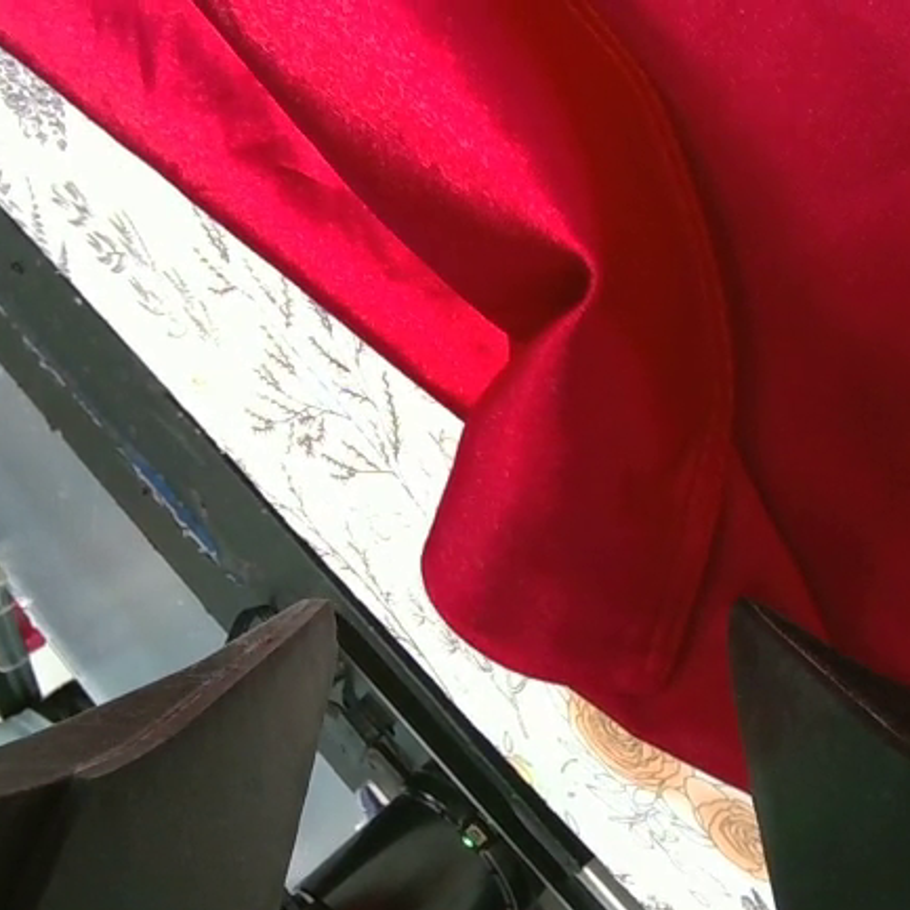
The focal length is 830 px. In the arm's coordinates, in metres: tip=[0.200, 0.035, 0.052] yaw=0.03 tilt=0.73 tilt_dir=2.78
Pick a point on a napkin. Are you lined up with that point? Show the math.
Napkin: pixel (578, 505)
Where the gripper would land, going straight down: (529, 619)
Gap right in the picture ≈ 0.005 m
Gap up in the picture ≈ 0.023 m
Picture right, in the arm's axes = (cos(yaw), sin(yaw)) = (cos(0.03), sin(0.03)) = (1.000, 0.030)
Picture up, in the arm's axes = (-sin(yaw), cos(yaw)) = (-0.030, 1.000)
Move = gap right × picture right + gap up × picture up = 0.005 × (1.000, 0.030) + 0.023 × (-0.030, 1.000) = (0.004, 0.023) m
Target = tip + move = (0.200, 0.035) + (0.004, 0.023) = (0.204, 0.058) m
Length of the move = √(0.004² + 0.023²) = 0.023 m
Lined up (within 0.02 m)? 0.023 ≥ 0.02, so no
